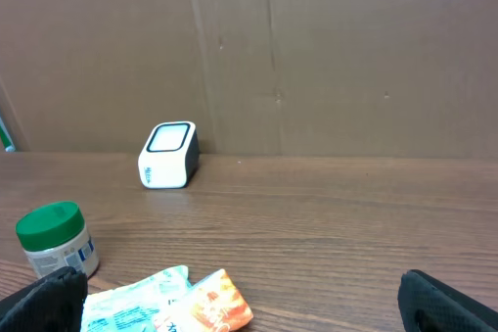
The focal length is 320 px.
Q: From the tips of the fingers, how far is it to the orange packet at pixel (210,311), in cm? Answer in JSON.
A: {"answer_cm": 20.3}
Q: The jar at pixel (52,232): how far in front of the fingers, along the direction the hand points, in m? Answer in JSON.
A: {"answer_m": 0.205}
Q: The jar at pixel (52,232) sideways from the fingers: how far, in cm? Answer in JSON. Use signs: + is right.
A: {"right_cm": -21.2}
